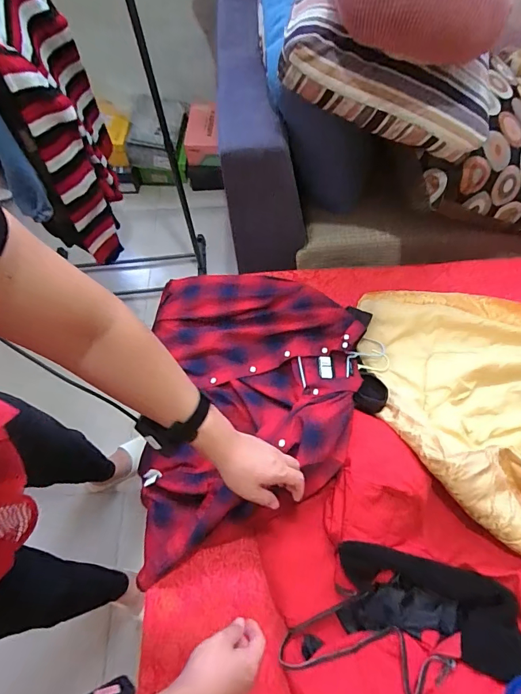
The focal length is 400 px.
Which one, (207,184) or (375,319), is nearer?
(375,319)

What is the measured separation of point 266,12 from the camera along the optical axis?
42.90 inches

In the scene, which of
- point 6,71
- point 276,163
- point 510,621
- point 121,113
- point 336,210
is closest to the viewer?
point 510,621

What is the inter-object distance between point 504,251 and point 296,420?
0.998 m

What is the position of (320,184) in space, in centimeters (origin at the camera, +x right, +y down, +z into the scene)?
(18.9, -50.6, 124.1)

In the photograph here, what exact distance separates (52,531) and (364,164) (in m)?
1.385

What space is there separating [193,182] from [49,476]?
144.4 centimetres

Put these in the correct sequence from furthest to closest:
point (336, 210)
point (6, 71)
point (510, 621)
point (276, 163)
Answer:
point (336, 210)
point (276, 163)
point (6, 71)
point (510, 621)

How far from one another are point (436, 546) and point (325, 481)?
237 mm

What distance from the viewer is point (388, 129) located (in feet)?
2.895

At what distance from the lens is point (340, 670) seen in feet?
2.224

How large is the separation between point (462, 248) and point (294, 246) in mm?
564

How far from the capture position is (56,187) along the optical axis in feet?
2.957

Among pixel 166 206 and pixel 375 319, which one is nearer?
pixel 375 319

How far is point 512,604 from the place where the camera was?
66.3 cm

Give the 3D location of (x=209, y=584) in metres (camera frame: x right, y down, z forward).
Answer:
(-0.095, 0.452, 0.784)

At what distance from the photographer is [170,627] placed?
75.7cm

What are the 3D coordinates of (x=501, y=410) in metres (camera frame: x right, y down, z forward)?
(0.537, 0.140, 0.884)

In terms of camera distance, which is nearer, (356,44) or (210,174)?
(356,44)

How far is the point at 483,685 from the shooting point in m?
0.598

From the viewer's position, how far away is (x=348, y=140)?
1057mm

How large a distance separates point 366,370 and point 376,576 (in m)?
0.415

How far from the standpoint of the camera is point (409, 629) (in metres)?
0.687
